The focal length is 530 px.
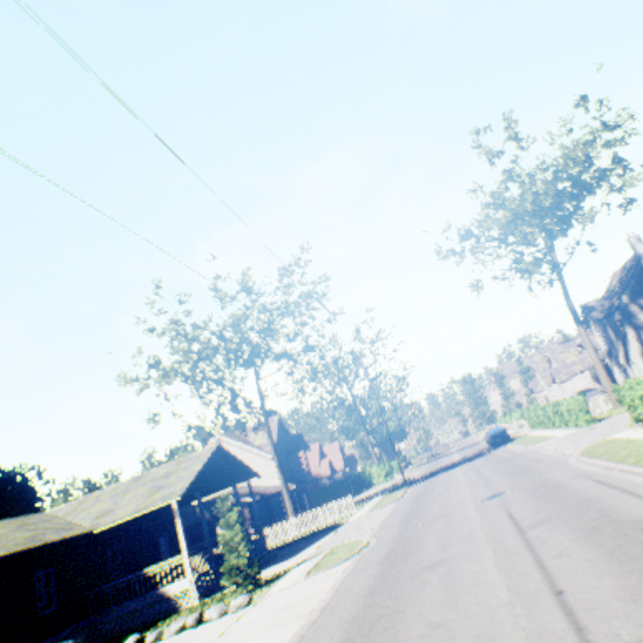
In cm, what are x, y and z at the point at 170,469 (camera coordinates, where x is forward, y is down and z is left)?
(3150, 772, 801)

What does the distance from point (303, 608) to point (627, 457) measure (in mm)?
10444

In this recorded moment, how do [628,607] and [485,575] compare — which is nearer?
[628,607]

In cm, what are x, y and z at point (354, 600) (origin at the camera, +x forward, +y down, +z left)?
(1374, 647, -90)

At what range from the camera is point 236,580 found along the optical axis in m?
22.4

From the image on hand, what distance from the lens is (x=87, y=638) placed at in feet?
88.4

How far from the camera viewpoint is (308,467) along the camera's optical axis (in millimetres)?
66844

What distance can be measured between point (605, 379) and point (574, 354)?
3813cm

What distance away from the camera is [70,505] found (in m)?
33.1

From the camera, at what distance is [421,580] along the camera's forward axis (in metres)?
12.9

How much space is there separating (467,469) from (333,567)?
2029cm

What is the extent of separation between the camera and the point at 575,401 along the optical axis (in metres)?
32.7

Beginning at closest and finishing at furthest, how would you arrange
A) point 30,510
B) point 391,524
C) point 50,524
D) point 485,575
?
point 485,575
point 391,524
point 50,524
point 30,510

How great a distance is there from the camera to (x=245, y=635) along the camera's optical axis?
14.9 metres

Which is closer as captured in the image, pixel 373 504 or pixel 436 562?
pixel 436 562

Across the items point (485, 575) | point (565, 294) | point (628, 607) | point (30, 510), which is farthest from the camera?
point (30, 510)

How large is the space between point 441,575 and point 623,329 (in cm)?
4468

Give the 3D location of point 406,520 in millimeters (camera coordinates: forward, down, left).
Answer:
(24149, 8339, -3815)

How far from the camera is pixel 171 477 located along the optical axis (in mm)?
29810

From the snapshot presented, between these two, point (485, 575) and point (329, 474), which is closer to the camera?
point (485, 575)

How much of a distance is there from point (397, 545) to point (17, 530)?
728 inches

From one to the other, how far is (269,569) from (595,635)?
23.0m

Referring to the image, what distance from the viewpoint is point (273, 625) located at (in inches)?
573
